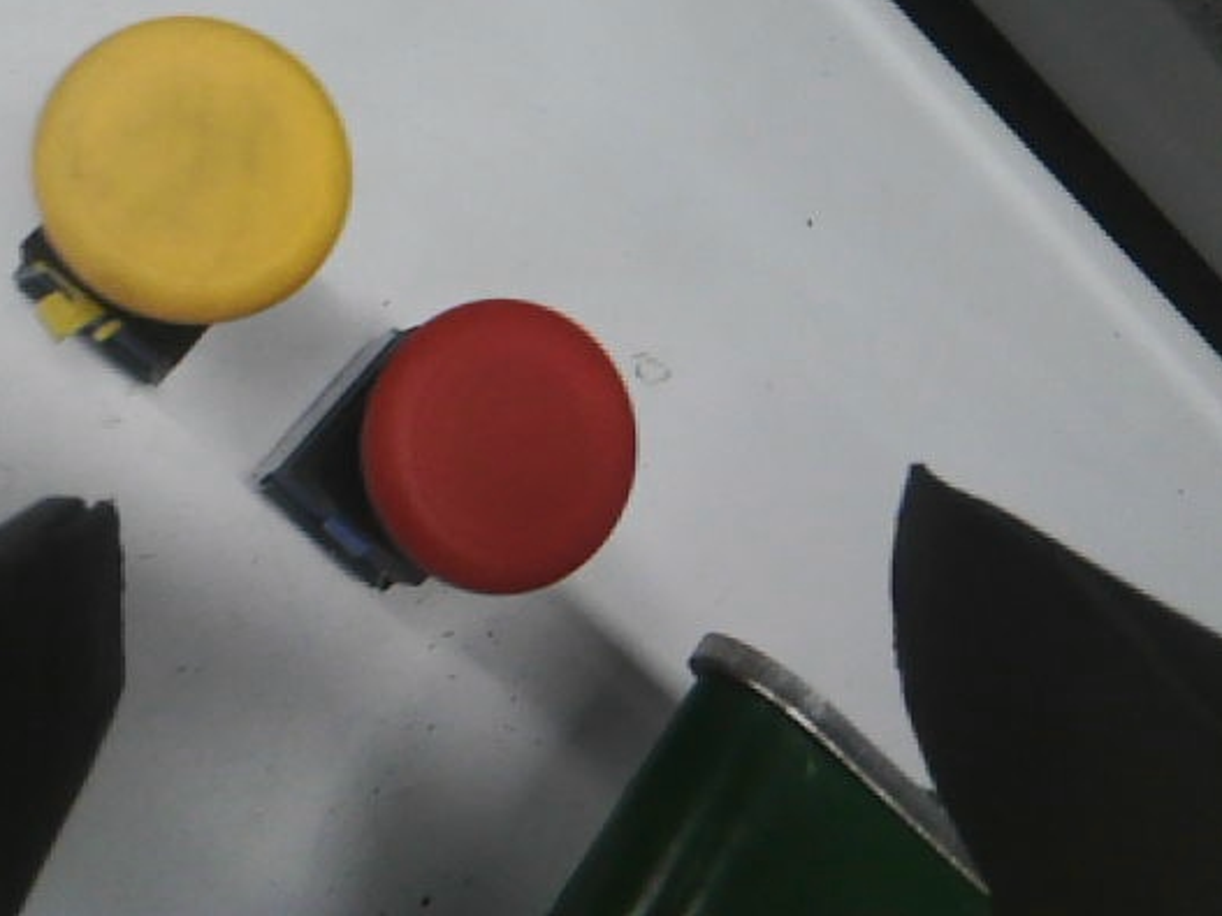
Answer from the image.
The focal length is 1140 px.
Operator: Viewed from the camera, which direction does the red button at 497,439 move if it trades places with the yellow button at 193,151: left or right?
Robot: Left.
Operator: Which way would a fan aimed from the yellow button at 193,151 at the red button at 497,439 push the air, left or right as seen by the camera?
Robot: Right.
Operator: A scanner reads this picture one horizontal line at a time, beginning with the bottom line. Which of the yellow button at 193,151 or the red button at 497,439 does it reach first?
Robot: The red button.
Operator: Taking image rows numbered from the bottom, is the row of the red button at 497,439 minus the row of the yellow button at 193,151 positive or negative?
Robot: Negative.
